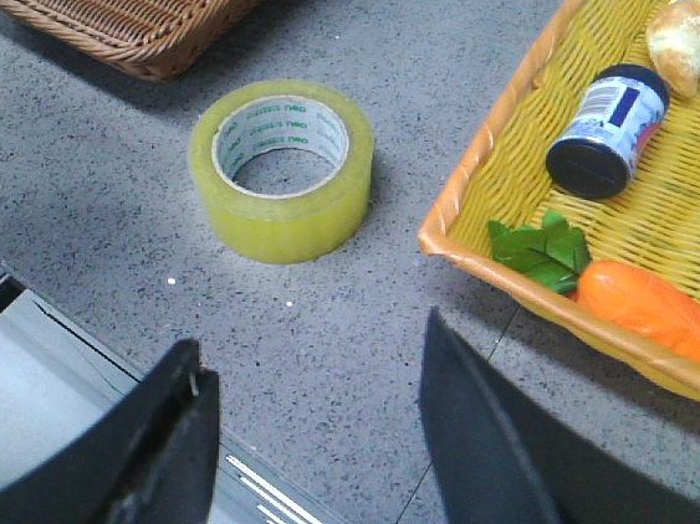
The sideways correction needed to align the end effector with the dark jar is 0.164 m to the right.
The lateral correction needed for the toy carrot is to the right.
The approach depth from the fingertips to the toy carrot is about 0.164 m.
